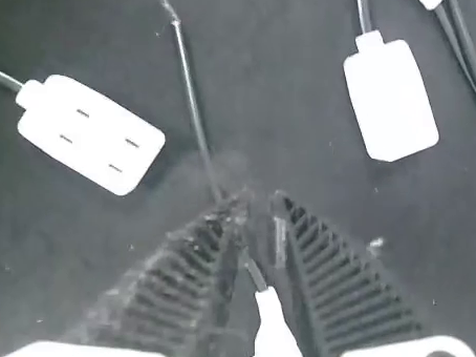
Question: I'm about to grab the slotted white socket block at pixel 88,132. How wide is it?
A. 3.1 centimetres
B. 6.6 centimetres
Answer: A

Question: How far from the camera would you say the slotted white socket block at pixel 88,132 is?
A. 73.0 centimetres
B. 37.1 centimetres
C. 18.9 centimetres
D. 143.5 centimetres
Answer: C

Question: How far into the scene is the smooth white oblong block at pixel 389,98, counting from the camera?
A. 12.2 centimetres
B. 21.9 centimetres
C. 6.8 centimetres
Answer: B

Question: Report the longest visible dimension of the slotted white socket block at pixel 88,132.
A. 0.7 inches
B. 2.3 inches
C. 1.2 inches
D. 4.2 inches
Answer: B

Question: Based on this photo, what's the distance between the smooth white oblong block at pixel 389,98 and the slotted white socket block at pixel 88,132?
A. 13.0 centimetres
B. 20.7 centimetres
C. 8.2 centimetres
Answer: A

